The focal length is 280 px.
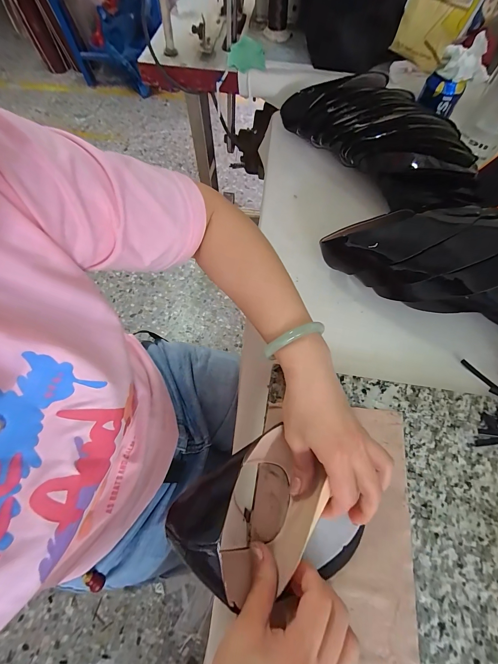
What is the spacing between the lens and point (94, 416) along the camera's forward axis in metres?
0.231

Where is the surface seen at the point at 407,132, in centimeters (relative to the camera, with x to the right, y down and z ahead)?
(23.6, -29.6, 39.9)

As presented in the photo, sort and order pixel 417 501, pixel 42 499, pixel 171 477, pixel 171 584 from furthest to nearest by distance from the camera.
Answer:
pixel 171 584, pixel 171 477, pixel 417 501, pixel 42 499

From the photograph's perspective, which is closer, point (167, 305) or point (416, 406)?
point (416, 406)

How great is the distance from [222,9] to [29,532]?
0.992 m

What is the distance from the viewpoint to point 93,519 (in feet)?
0.932

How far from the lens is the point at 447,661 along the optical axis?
22.7 cm

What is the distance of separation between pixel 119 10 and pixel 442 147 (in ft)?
8.635

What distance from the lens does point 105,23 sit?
6.129 feet

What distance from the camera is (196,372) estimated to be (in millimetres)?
430

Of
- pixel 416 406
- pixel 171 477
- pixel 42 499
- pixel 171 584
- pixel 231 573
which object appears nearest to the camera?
pixel 42 499

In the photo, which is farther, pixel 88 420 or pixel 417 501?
pixel 417 501

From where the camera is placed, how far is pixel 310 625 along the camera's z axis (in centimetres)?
19.9

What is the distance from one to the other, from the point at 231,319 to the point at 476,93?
936mm

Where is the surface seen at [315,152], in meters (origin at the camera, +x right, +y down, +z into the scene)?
(0.133, -0.352, 0.538)

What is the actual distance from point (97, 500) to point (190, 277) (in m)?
1.083

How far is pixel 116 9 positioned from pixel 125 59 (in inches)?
14.18

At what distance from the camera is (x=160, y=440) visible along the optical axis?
0.344 meters

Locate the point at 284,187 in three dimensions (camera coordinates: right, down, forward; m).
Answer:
(0.069, -0.267, 0.511)

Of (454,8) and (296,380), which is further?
(454,8)

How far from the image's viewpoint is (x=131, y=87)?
1925mm

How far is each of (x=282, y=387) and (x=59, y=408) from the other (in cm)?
21.3

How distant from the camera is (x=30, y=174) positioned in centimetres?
17.6
